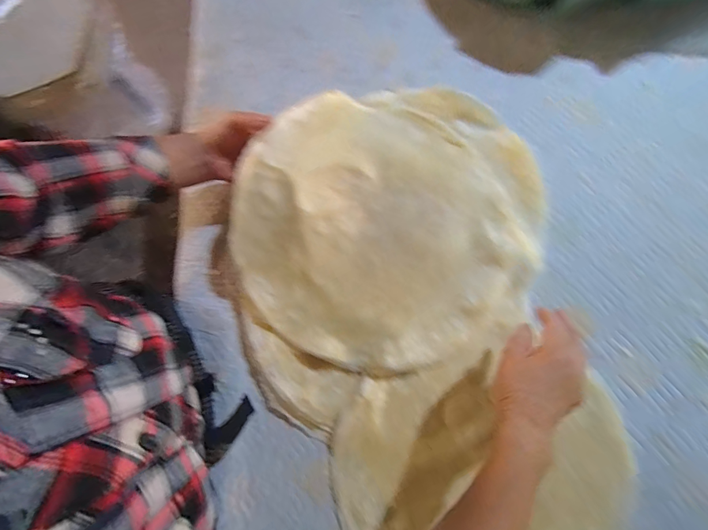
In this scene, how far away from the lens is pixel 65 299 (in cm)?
21.7

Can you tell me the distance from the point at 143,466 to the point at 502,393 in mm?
286

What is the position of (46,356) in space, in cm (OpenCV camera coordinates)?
(-15.8, 4.7, 17.0)

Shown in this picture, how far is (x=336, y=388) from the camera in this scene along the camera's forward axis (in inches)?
16.80

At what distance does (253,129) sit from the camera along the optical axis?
1.294ft

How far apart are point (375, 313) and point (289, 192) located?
0.623 feet

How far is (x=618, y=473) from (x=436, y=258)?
0.35 m

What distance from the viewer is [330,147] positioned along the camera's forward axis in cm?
42.8

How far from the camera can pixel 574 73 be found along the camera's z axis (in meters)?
0.53

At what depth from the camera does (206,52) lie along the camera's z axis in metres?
0.54

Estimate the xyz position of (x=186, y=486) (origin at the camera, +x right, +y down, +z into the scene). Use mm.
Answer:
(-121, 161, 240)

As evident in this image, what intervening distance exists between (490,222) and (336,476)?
1.298ft

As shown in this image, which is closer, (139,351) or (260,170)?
(139,351)

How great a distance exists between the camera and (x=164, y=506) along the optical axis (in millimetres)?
210

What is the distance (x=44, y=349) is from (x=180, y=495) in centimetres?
13.5

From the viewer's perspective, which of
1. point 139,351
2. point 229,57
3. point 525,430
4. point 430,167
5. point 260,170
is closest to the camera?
point 139,351

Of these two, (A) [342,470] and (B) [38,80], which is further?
(B) [38,80]

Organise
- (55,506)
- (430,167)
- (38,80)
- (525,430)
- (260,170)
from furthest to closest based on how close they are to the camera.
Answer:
(38,80) > (430,167) > (260,170) > (525,430) > (55,506)

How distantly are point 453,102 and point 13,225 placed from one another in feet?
1.68

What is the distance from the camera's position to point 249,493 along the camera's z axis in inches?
16.85

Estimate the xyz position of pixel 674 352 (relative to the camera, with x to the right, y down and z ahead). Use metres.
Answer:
(0.438, 0.119, 0.453)

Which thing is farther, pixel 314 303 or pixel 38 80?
pixel 38 80

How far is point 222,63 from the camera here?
54.6 cm
